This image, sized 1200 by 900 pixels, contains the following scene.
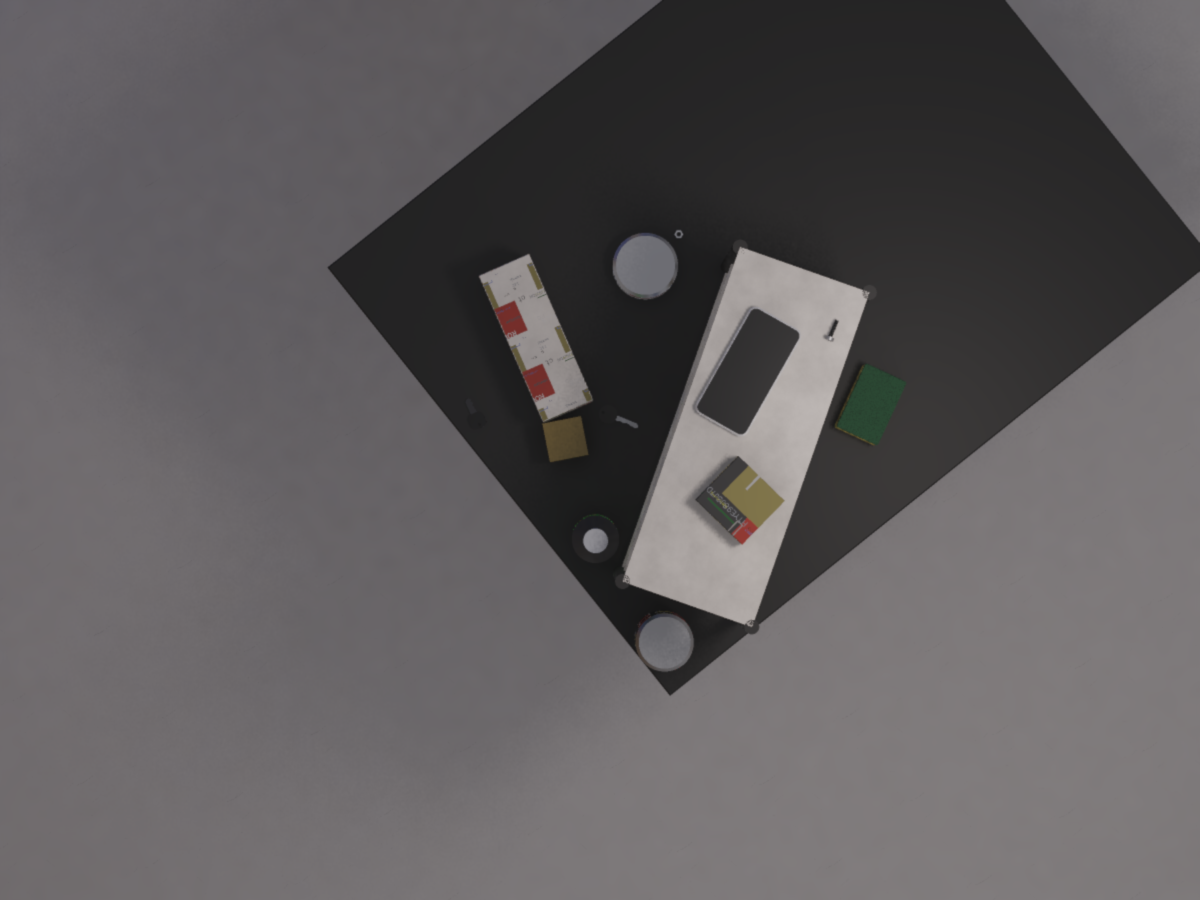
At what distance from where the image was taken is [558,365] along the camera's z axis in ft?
11.705

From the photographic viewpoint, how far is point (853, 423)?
360.3 cm

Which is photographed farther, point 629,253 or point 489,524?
point 489,524

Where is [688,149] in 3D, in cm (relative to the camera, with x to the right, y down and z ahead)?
(11.6, -39.6, 364.4)

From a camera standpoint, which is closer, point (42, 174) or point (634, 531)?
point (634, 531)

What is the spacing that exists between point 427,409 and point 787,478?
3.990 feet

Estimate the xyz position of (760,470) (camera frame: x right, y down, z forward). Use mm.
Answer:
(193, 25, 3332)

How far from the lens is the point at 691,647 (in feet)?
11.577

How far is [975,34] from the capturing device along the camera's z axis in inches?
143.57

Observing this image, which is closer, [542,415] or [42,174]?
[542,415]

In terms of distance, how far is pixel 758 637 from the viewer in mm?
4434

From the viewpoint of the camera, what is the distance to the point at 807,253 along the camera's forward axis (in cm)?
364.3

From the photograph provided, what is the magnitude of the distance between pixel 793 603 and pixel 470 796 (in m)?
0.602

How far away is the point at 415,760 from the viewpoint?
14.533 feet

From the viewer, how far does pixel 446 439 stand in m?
4.435

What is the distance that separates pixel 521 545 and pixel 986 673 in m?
0.773

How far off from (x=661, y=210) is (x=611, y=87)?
0.175 m
